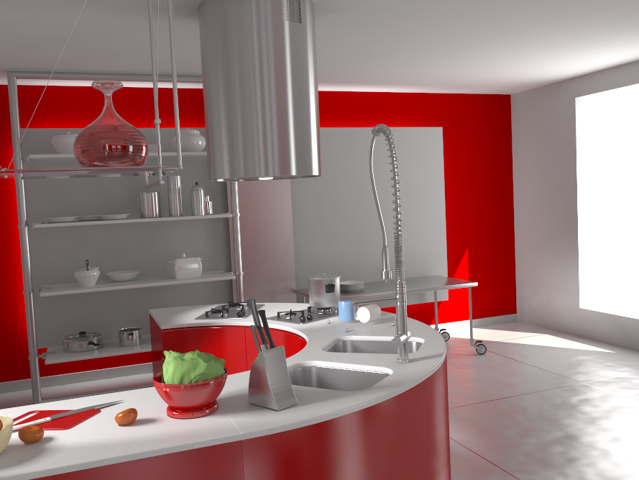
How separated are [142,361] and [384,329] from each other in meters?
3.49

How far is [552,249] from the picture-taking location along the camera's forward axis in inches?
265

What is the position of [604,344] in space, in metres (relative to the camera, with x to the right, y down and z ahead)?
(2.74, 1.00, 6.09)

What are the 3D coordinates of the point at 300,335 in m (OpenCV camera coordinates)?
(-0.10, 0.47, 3.15)

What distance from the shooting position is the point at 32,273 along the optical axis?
207 inches

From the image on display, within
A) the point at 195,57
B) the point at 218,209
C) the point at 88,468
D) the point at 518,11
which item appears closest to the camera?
the point at 88,468

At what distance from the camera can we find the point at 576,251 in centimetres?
641

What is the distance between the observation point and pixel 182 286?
18.6ft

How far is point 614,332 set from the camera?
6011 millimetres

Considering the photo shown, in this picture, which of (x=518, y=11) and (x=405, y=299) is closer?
(x=405, y=299)

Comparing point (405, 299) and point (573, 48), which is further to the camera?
point (573, 48)

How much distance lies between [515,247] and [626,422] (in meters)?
3.44

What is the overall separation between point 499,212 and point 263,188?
115 inches

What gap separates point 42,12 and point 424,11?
215 centimetres

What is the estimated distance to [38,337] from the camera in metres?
5.28

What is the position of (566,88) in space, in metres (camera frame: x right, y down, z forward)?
(2.49, -1.53, 6.39)

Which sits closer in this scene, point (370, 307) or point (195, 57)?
point (370, 307)

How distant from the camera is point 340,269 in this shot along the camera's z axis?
6220 millimetres

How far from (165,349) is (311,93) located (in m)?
1.59

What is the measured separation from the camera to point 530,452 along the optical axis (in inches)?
145

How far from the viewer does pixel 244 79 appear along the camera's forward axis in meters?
3.29

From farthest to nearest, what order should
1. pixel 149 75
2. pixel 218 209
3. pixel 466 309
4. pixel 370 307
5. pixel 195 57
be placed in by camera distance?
pixel 466 309 → pixel 218 209 → pixel 149 75 → pixel 195 57 → pixel 370 307

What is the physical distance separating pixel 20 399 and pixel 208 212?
7.11 feet
